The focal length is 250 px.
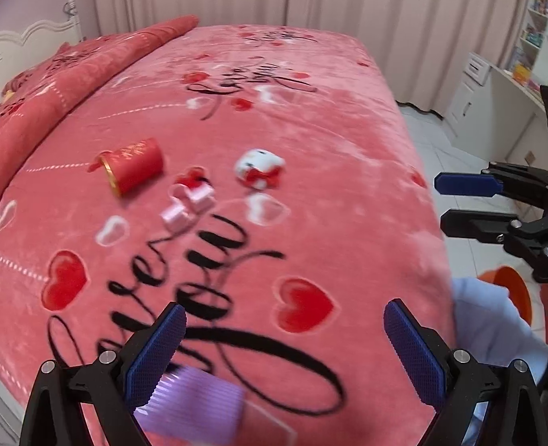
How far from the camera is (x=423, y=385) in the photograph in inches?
2.42

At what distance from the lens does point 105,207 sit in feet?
0.971

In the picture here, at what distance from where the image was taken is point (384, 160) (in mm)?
366

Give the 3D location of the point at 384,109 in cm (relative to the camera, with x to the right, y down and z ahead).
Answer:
(24.7, -26.3, 48.3)

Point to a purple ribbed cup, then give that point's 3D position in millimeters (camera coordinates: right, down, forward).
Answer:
[195,407], at (-55, 123, 127)

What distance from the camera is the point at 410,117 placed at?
1528 mm

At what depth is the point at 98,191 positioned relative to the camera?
0.315 m

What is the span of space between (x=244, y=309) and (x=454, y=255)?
3.418 ft

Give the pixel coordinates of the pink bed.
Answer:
[325, 123]

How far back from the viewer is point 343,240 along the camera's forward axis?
0.267 meters

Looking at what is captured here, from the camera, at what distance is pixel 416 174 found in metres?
0.368

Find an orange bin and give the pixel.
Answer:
[512, 284]

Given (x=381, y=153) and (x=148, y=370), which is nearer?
(x=148, y=370)

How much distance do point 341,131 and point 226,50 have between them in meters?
0.639

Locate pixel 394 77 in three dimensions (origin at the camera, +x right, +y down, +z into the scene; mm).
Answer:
(883, -1109, 1464)

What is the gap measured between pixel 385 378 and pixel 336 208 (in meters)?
0.200

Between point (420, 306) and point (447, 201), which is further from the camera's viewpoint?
point (447, 201)

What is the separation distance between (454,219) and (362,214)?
0.174 m

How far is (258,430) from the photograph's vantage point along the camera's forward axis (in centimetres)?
15.3

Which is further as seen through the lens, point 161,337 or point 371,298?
point 371,298

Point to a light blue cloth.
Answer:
(489, 325)
